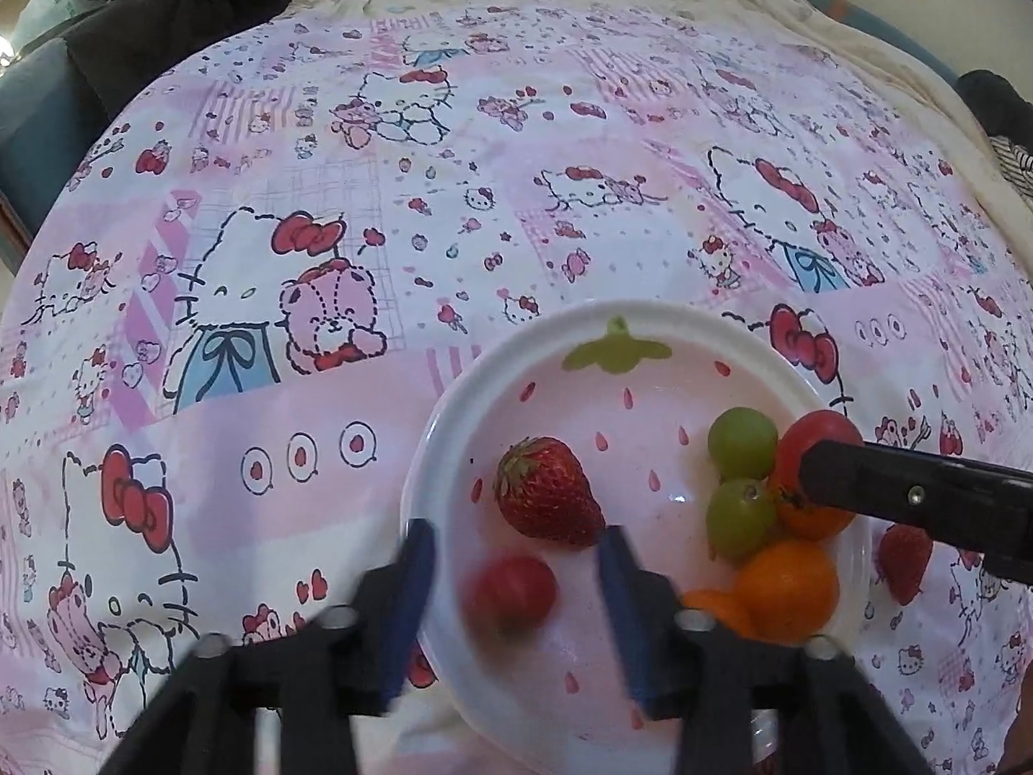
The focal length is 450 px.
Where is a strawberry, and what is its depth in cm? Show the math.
Position in the image: (548, 490)
Edge pixels: (502, 516), (588, 479)
Span in the image = sqrt((588 - 502)**2 + (516 - 479)**2) = 94 px
Actual span ~ 3.2 cm
Distance = focal length * actual span / span in the image = 450 * 3.2 / 94 = 15.3 cm
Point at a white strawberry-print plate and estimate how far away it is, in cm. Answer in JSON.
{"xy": [483, 385], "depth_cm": 16.5}
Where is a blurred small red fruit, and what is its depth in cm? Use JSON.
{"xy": [512, 594], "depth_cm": 13.5}
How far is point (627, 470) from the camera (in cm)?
18.1
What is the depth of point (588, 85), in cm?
28.9
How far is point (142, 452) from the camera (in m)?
0.135
